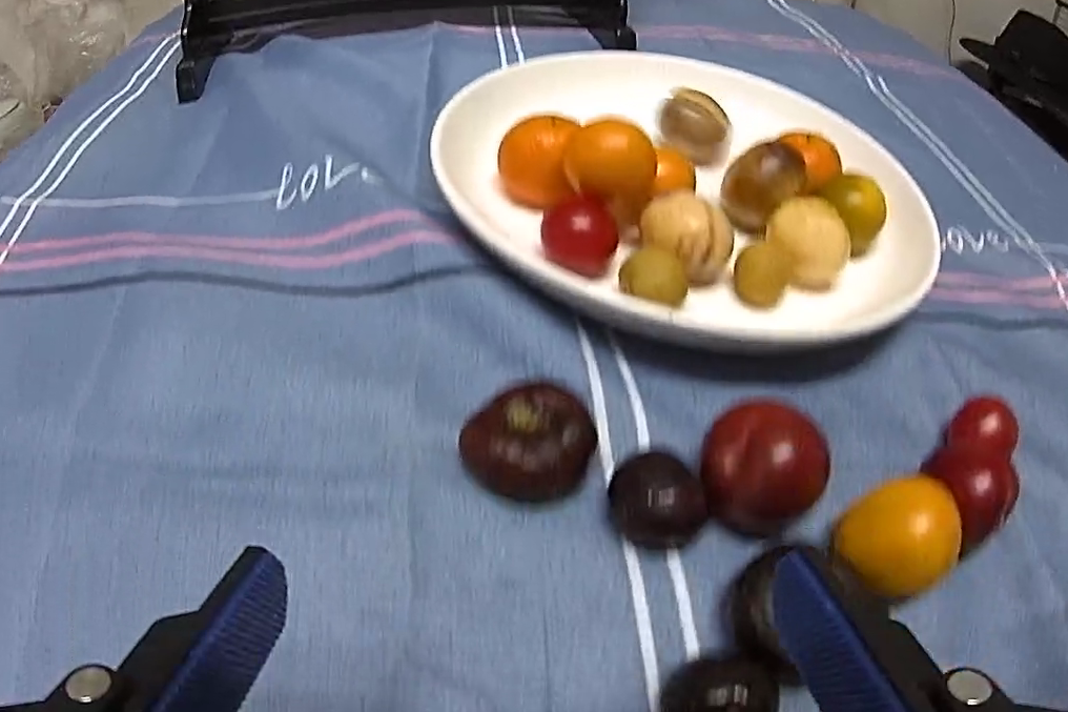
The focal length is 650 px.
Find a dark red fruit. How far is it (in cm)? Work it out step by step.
Location: (581, 238)
Endpoints: (544, 215), (615, 250)
Size in pixels = sqrt((615 - 544)^2 + (250 - 215)^2) = 79 px
Real size ≈ 3.1 cm
Depth = focal length * real size / size in pixels = 650 * 3.1 / 79 = 25.5 cm
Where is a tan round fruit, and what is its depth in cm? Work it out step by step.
Location: (681, 224)
Endpoints: (651, 202), (726, 264)
Size in pixels = sqrt((726 - 651)^2 + (264 - 202)^2) = 97 px
Real size ≈ 3.9 cm
Depth = focal length * real size / size in pixels = 650 * 3.9 / 97 = 26.1 cm
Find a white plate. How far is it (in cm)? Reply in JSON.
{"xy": [880, 285], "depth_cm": 27.0}
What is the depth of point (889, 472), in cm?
21.2
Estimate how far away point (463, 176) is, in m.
0.289
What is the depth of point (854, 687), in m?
0.076
